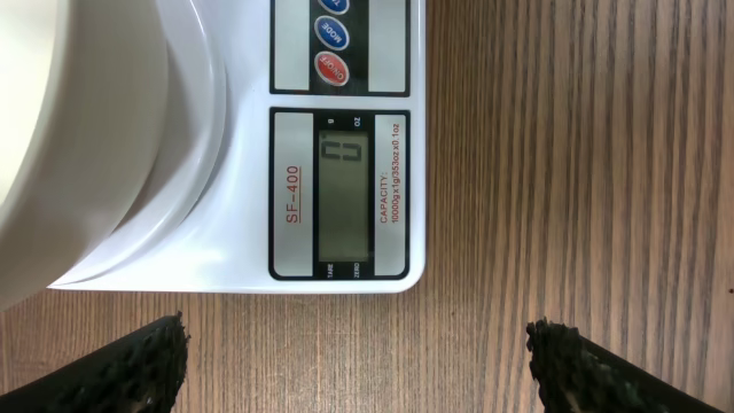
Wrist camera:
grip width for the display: 0.8 inches.
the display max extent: 2.0 inches.
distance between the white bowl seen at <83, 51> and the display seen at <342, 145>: 3.5 inches.
